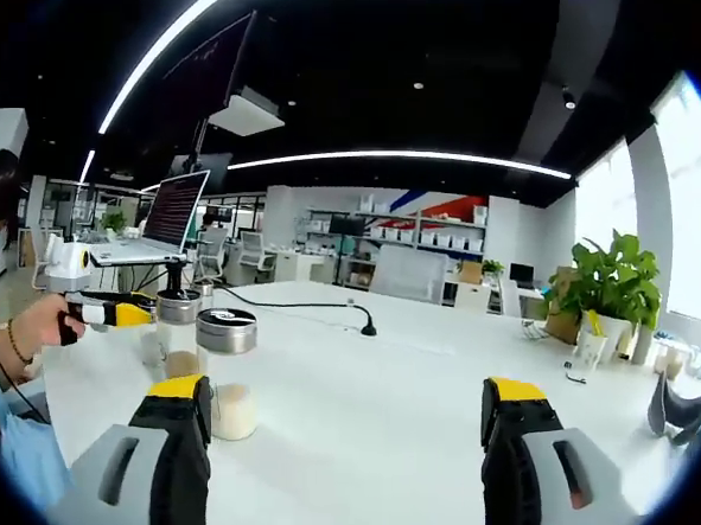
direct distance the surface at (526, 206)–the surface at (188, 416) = 18.6 feet
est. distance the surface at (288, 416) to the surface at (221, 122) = 12.1 feet
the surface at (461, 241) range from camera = 15.0 feet
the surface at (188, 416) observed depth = 0.2 feet
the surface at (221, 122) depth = 9.0 feet
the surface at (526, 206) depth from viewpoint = 13.7 feet
